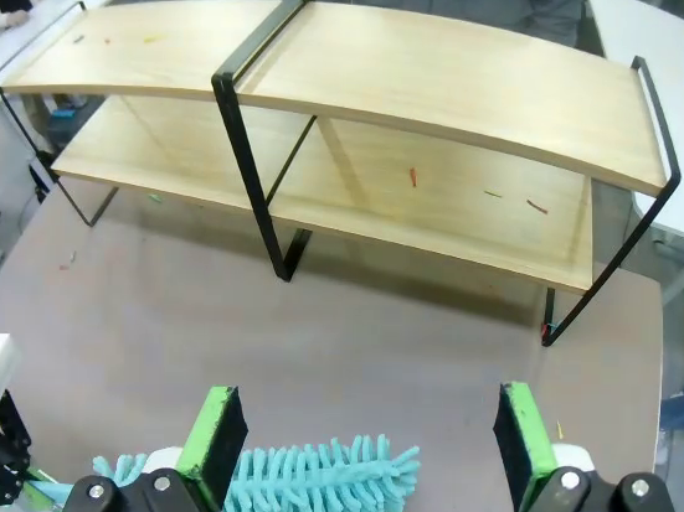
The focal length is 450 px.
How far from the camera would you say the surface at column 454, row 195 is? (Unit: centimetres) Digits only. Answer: 53.7
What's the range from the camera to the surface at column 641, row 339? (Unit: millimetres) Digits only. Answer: 579
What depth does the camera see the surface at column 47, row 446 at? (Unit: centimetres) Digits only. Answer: 54.2
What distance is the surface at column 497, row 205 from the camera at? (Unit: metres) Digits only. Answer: 0.526
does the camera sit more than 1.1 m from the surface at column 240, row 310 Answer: No
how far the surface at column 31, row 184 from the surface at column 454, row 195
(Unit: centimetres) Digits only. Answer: 241.7
